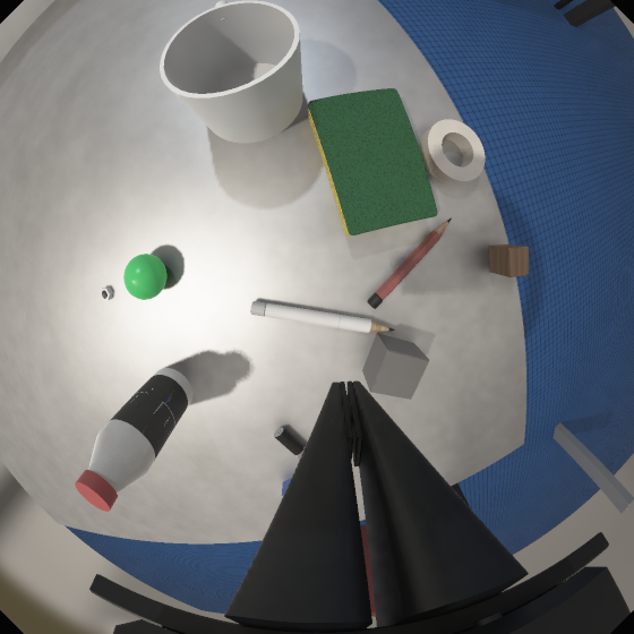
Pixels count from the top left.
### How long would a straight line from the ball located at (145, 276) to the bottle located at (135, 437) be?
My estimate is 12.4 cm.

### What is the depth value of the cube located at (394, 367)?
Approximately 20.4 cm.

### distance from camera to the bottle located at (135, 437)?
Somewhere near 15.2 cm.

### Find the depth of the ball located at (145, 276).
Maybe 18.1 cm.

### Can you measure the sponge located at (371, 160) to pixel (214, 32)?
roughly 15.8 cm

